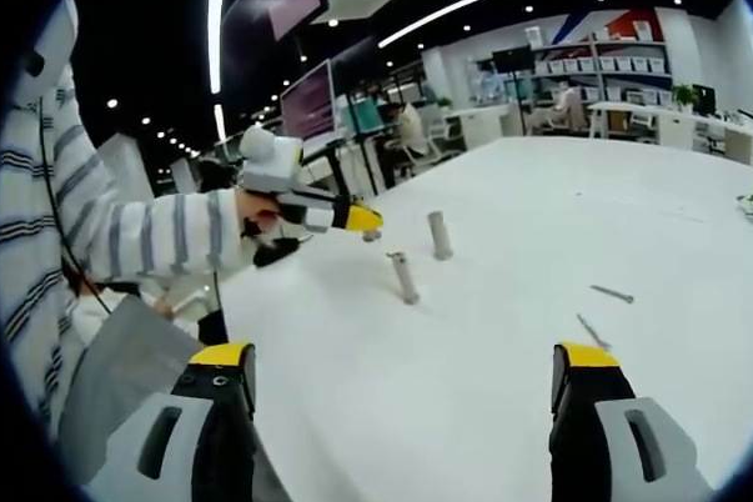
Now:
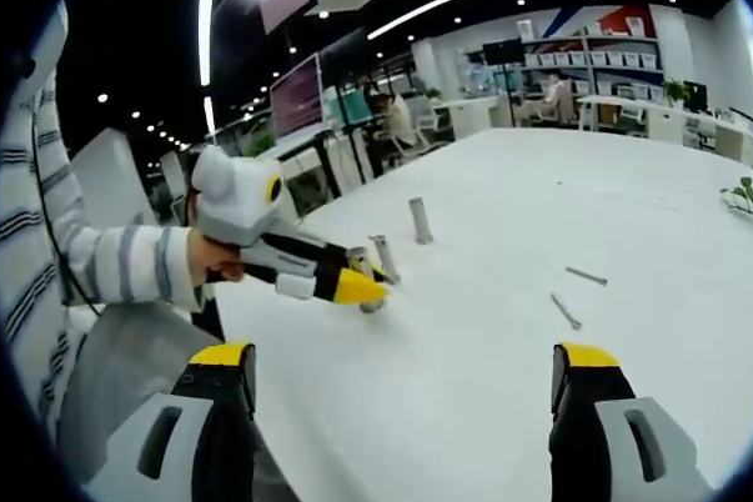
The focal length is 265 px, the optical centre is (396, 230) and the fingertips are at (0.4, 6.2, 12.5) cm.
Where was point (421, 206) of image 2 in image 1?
[440, 220]
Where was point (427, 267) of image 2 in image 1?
[447, 283]
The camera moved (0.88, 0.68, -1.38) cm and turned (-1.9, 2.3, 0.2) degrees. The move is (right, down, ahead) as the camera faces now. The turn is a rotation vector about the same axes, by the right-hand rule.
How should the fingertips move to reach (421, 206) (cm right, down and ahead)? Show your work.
Same point in image 1: (440, 220)
Lens distortion: small
Without the rotation = (440, 220) rotated by (1.9, -2.3, -0.2) degrees = (429, 211)
Shift in x = 429 − 421 = 8 px, too small to triangulate
Depth ≈ 36.1 cm
Right of the camera = (x − centre x) × depth ÷ focal length = (421 − 396) × 36.1 ÷ 265 = 3.4 cm
Down from the camera = (y − centre y) × depth ÷ focal length = (206 − 230) × 36.1 ÷ 265 = -3.3 cm
From the fingertips = (right, down, depth) − fingertips = (3.4, -3.3, 36.1) − (0.4, 6.2, 12.5) = (3.0, -9.5, 23.6) cm
If I closed now, would that point be between the fingertips? no
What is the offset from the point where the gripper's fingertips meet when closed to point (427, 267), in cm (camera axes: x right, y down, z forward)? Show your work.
Same point in image 1: (447, 283)
Lens distortion: small
Without the rotation = (447, 283) rotated by (1.9, -2.3, -0.2) degrees = (436, 273)
Shift in x = 436 − 427 = 9 px, too small to triangulate
Depth ≈ 33.1 cm
Right of the camera = (x − centre x) × depth ÷ focal length = (427 − 396) × 33.1 ÷ 265 = 3.9 cm
Down from the camera = (y − centre y) × depth ÷ focal length = (267 − 230) × 33.1 ÷ 265 = 4.6 cm
From the fingertips = (right, down, depth) − fingertips = (3.9, 4.6, 33.1) − (0.4, 6.2, 12.5) = (3.5, -1.6, 20.6) cm
If I closed now, would that point be between the fingertips? no
